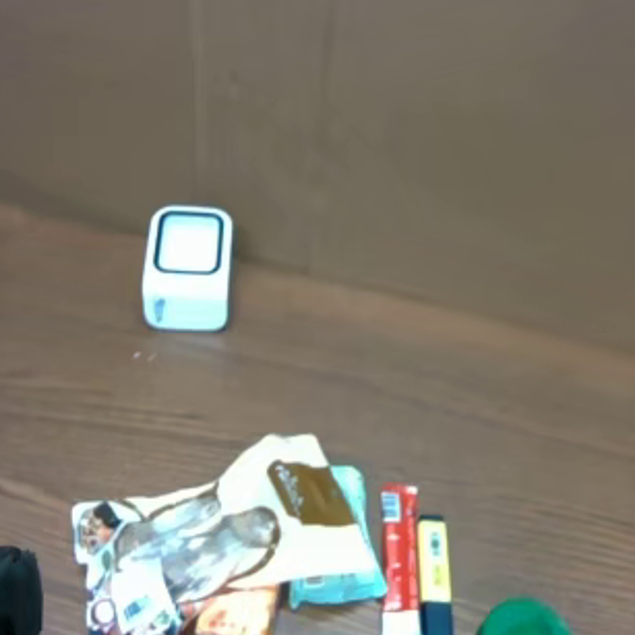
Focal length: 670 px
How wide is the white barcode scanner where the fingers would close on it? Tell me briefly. Best guess: 8.8 centimetres.
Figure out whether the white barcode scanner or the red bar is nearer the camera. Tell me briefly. I'd say the red bar.
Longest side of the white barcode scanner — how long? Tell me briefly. 14.1 centimetres or so.
